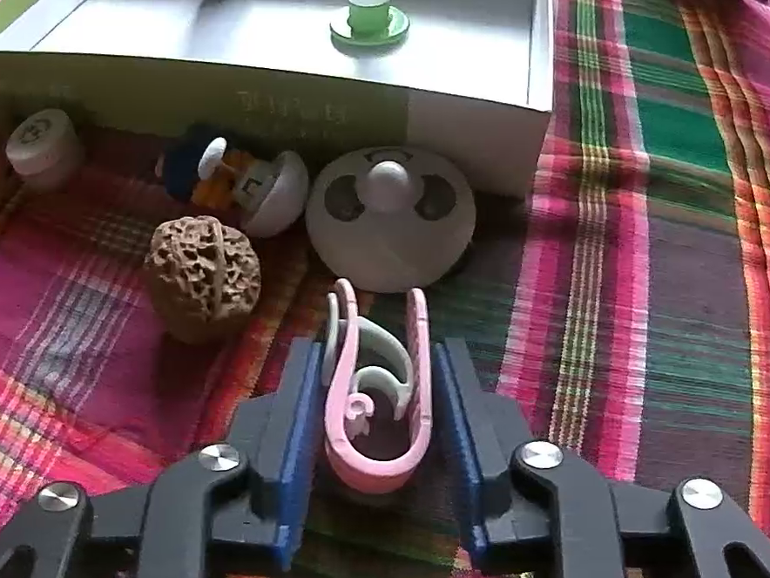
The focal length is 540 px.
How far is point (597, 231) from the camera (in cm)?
15.3
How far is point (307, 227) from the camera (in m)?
0.14
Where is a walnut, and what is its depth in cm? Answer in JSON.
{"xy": [203, 267], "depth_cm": 12.1}
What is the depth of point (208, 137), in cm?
16.1
